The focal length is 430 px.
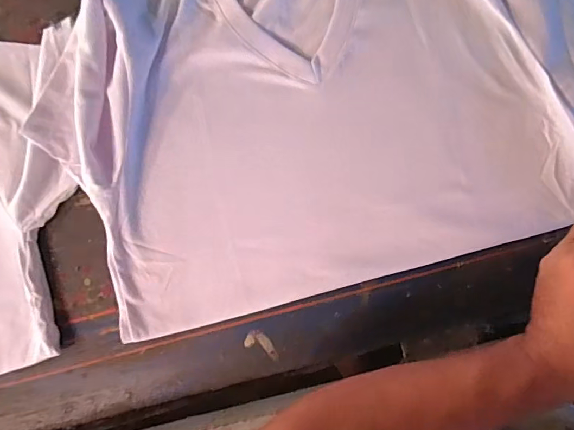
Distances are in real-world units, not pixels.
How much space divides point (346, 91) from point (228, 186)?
0.160m

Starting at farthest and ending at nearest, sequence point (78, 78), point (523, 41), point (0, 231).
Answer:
point (0, 231)
point (78, 78)
point (523, 41)

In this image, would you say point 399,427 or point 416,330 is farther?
point 416,330

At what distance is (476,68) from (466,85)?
0.021 meters

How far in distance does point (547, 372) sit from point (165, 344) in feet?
1.203

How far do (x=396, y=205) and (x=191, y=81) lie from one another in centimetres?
25.5

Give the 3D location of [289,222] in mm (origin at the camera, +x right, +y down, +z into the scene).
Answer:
(7, 8, 454)

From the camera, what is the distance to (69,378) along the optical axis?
0.501 m

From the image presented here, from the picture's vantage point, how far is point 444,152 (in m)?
0.415

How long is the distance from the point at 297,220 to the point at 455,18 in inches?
10.59

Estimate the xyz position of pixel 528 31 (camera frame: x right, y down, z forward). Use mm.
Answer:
(245, -186, 397)

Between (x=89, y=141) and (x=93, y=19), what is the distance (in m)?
0.123

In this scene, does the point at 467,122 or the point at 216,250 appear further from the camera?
the point at 216,250

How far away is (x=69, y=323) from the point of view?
19.77 inches

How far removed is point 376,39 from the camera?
0.439 metres

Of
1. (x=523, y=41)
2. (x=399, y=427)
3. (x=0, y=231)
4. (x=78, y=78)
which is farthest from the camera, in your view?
(x=0, y=231)

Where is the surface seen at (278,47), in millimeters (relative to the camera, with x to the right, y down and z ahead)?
(-5, -177, 458)

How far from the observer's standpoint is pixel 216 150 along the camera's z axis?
47.1cm

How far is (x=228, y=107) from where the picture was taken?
0.468 meters

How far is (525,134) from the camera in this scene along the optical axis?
39.9cm

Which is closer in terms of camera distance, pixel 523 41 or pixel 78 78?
pixel 523 41

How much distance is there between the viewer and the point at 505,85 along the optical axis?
1.326ft

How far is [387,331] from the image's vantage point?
0.433m
